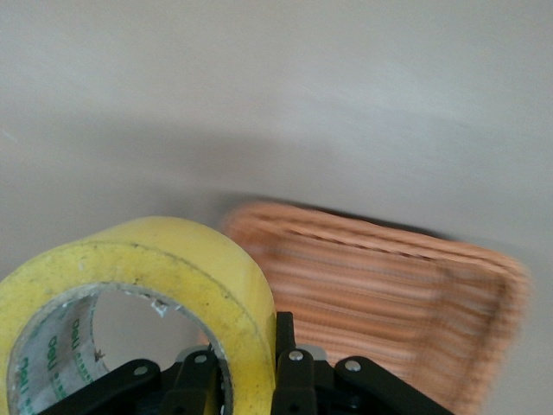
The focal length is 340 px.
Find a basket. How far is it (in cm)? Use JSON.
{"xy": [389, 286], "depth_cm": 31.8}
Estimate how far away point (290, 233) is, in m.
0.31
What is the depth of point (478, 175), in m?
0.29
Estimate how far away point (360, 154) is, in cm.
29.1
